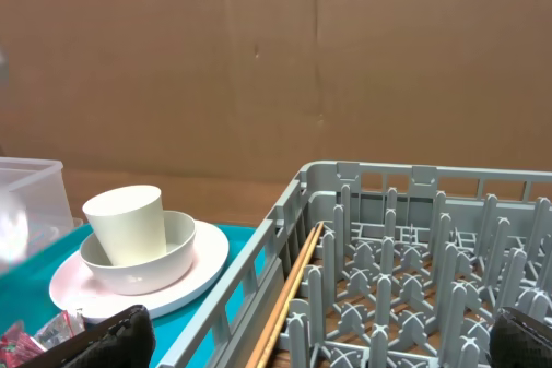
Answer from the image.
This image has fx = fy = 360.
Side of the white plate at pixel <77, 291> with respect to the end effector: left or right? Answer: Left.
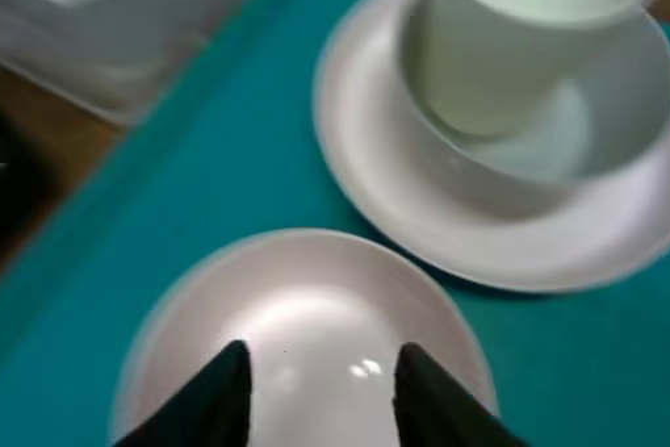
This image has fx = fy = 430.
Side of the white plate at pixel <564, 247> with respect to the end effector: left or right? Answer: Right.
